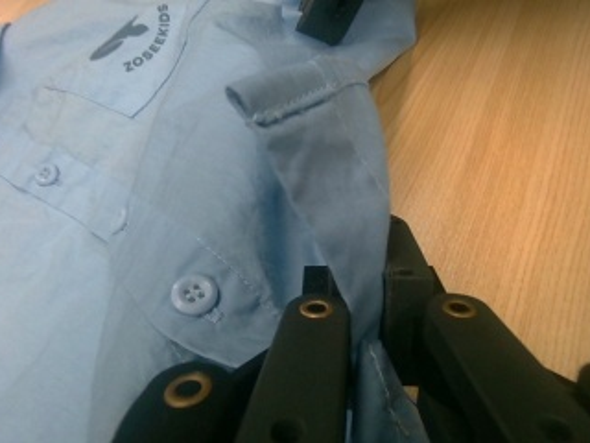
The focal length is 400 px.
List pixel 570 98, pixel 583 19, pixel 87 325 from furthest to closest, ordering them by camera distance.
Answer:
pixel 583 19, pixel 570 98, pixel 87 325

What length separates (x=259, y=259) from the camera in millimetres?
114

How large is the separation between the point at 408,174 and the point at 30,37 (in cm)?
26.2

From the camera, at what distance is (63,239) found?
0.170 metres

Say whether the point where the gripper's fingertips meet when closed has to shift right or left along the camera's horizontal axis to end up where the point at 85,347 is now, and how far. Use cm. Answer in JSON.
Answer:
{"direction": "left", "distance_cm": 8.3}

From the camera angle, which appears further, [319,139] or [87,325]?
[87,325]

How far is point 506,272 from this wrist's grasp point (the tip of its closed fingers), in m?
0.055

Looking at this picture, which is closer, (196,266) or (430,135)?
(196,266)

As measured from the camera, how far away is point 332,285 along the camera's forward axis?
0.088 m

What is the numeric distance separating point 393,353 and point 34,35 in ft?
0.998

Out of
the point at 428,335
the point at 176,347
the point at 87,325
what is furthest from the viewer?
the point at 87,325

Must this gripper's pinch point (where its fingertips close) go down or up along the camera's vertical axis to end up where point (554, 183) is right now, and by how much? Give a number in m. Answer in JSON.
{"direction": "up", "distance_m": 0.020}

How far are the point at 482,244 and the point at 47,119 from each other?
21.8cm

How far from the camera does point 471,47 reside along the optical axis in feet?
0.611

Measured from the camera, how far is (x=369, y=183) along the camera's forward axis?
10.7cm

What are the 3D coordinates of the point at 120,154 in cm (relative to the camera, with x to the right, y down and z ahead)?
(-7.6, -3.0, 18.0)

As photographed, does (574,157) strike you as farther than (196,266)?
Yes

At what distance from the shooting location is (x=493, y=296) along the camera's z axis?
0.124m

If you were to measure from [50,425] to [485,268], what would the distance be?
5.34 inches

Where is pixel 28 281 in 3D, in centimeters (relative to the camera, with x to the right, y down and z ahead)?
(-10.6, 2.4, 16.6)

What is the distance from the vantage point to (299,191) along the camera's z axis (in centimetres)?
10.0

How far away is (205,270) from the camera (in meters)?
0.119

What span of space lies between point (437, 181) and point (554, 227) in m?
0.043

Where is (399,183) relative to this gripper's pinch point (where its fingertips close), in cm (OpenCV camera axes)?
(2.3, -2.1, 4.4)

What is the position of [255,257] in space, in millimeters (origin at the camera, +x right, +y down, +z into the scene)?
(-11, 10, 114)

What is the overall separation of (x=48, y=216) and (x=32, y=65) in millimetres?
129

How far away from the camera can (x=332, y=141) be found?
0.369 feet
